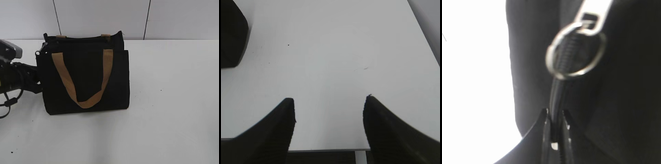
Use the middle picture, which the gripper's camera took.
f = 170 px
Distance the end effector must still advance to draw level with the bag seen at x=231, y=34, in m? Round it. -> ~0.31 metres.
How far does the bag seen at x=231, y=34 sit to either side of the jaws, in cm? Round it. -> Left by 22 centimetres.
